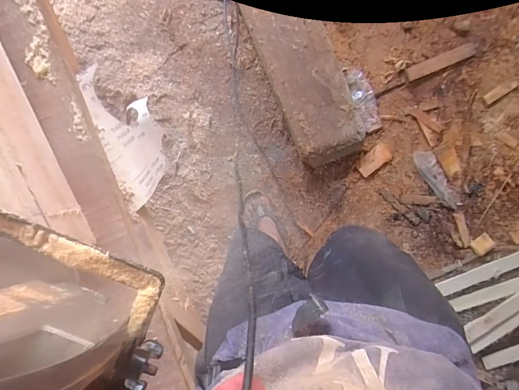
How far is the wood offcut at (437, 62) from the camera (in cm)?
118.6
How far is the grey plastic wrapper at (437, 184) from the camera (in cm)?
119.7
